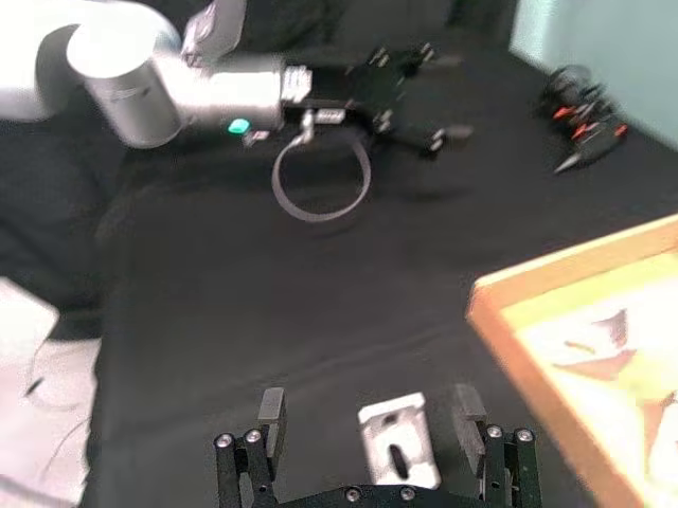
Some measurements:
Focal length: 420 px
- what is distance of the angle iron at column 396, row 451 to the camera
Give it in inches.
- around 9.8 in
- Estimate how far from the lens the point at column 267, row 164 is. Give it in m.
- around 0.467 m
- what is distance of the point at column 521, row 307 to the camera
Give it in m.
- around 0.318 m
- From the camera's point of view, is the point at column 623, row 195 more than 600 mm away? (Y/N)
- N
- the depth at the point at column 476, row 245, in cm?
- around 36.9 cm
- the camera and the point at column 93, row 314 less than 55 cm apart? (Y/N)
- N
